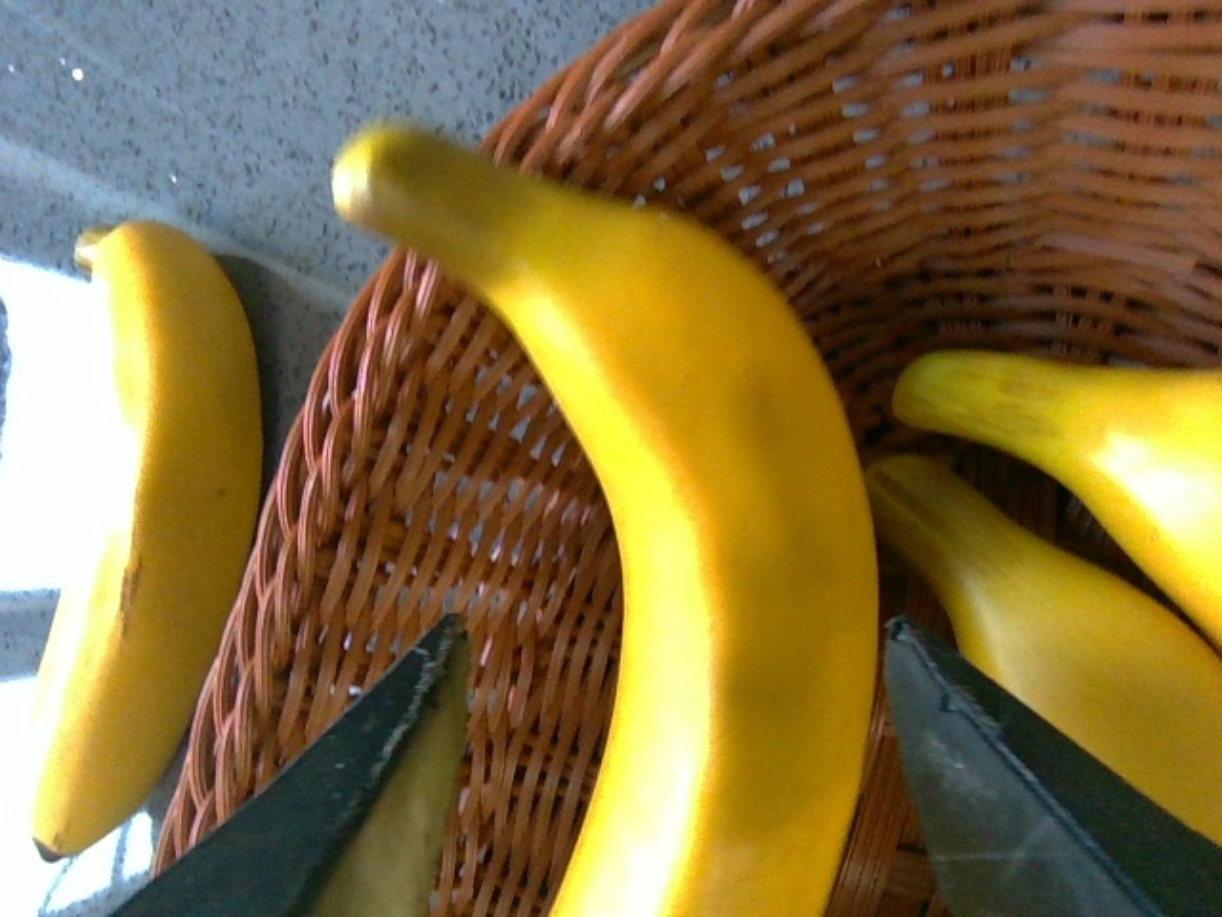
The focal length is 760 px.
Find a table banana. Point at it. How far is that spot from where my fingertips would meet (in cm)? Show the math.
Where the fingertips would meet: pixel (670, 638), depth ~ 10.0 cm
Table banana: pixel (142, 616), depth ~ 19.4 cm
Forward = object depth - fingertip depth = 19.4 - 10.0 = 9.4 cm
Right of the fingertips ~ -12.9 cm
Down from the fingertips ~ 1.6 cm
Distance = sqrt(forward**2 + right**2 + down**2) = sqrt(9.4**2 + (-12.9)**2 + 1.6**2) = 16.0 cm
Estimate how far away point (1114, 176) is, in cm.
12.0
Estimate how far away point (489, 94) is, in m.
0.21
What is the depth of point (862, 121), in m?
0.12
